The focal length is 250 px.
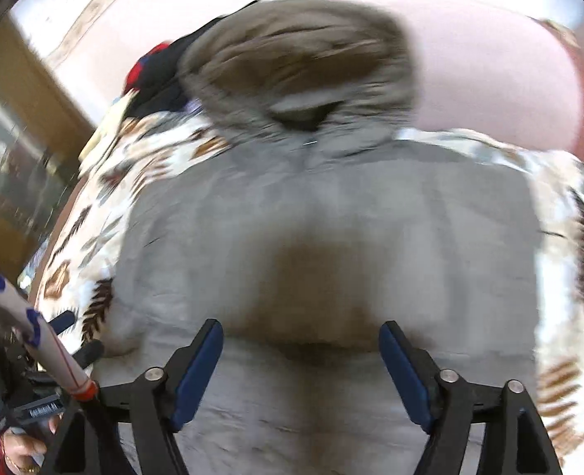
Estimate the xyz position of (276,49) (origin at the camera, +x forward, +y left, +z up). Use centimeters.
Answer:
(20.8, 1.8, 19.3)

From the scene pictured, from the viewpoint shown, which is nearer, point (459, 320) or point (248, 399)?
point (459, 320)

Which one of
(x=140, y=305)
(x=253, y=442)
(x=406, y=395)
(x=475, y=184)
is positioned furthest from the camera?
(x=140, y=305)

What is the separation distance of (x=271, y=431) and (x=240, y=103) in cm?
37.6

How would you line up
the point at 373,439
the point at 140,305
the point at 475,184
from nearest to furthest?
the point at 373,439 < the point at 475,184 < the point at 140,305

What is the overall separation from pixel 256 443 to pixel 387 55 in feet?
1.284

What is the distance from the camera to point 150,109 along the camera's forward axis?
0.511m

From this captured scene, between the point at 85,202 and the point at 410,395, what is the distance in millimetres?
789

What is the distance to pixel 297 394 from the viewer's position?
18.0cm

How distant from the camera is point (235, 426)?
17.5 cm

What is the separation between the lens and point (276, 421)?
0.171 m

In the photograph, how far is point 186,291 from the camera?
250 mm

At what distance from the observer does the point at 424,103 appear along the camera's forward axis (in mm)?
310

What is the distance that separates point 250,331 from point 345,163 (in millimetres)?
211

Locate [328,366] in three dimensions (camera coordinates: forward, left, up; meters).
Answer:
(0.185, -0.029, -0.103)

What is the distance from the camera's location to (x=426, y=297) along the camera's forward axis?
0.184 metres

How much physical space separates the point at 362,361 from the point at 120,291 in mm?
301

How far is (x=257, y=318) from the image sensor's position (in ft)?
0.724

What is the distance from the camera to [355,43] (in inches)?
7.50

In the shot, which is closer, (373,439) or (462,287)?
(373,439)

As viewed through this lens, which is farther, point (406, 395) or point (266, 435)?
point (266, 435)

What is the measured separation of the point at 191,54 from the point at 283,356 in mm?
352

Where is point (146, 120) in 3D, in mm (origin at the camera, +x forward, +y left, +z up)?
(510, 363, 296)
